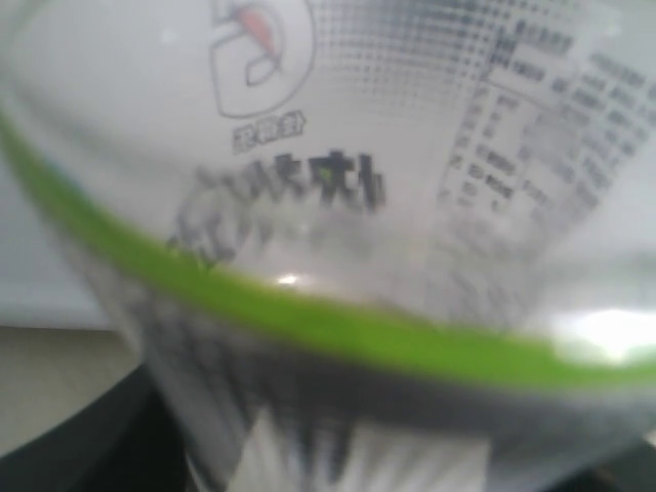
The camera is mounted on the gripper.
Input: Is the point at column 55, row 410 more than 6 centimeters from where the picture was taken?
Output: Yes.
